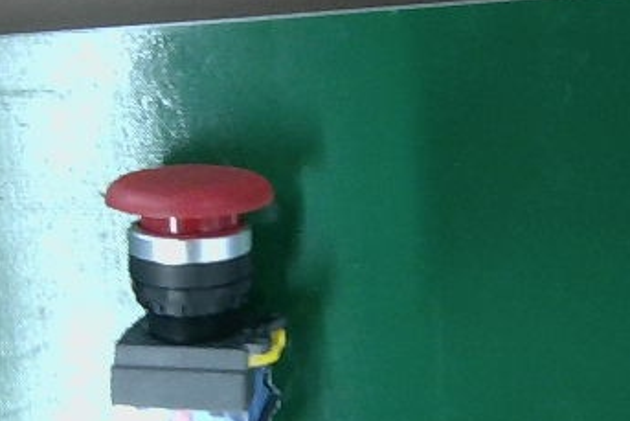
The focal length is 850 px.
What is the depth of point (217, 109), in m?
0.222
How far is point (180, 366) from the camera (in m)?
0.199
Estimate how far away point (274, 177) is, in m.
0.223
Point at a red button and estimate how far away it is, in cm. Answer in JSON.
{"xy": [179, 199], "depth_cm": 19.6}
